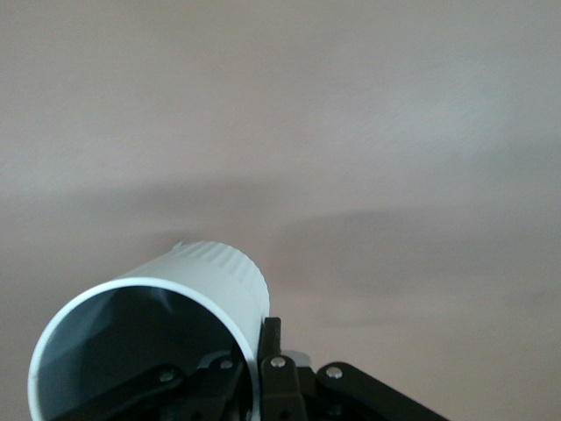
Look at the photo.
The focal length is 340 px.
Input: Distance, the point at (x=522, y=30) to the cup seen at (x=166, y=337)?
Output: 0.363 m
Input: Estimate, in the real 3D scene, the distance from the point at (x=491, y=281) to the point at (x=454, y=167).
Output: 0.116 m
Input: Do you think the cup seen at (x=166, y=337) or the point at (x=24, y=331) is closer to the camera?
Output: The cup seen at (x=166, y=337)
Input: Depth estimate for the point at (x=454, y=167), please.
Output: 0.303 m
